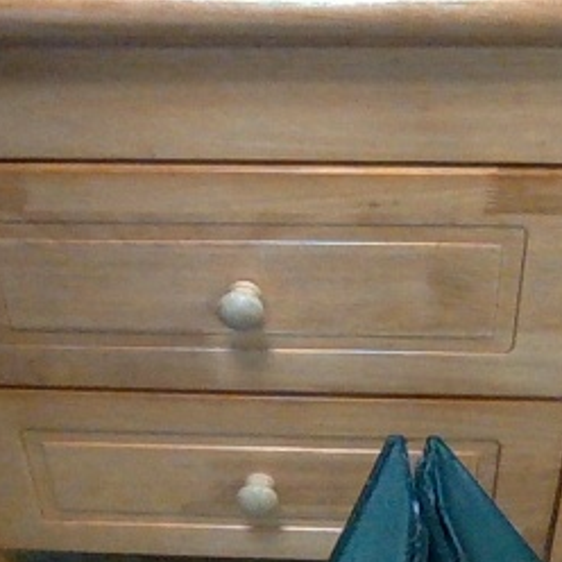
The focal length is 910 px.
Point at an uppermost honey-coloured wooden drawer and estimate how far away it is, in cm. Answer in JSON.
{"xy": [431, 107], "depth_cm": 43.4}
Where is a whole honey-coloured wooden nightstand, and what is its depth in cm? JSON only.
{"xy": [234, 171], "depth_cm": 45.4}
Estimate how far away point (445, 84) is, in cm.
42.7
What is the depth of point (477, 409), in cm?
52.9
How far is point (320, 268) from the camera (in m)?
0.480
